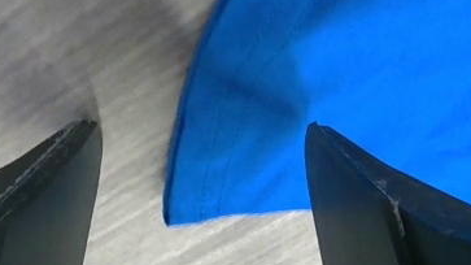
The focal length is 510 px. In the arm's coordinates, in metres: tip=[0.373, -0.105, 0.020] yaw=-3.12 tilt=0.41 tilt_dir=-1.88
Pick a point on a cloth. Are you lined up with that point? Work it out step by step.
Cloth: at (423, 3)
Where the gripper would land: (198, 120)
Offset right in the picture ≈ 0.061 m
Offset up in the picture ≈ 0.038 m
Picture right, in the arm's axes = (cos(yaw), sin(yaw)) = (cos(-3.12), sin(-3.12)) = (-1.000, -0.022)
Picture up, in the arm's axes = (-sin(yaw), cos(yaw)) = (0.022, -1.000)
Move = offset right * picture right + offset up * picture up = 0.061 * (-1.000, -0.022) + 0.038 * (0.022, -1.000) = (-0.060, -0.039) m
New position = tip + move = (0.373, -0.105) + (-0.060, -0.039) = (0.313, -0.144) m
Length of the move = sqrt((-0.060)^2 + (-0.039)^2) = 0.072 m
Lined up (within 0.02 m)? 0.072 >= 0.02, so no
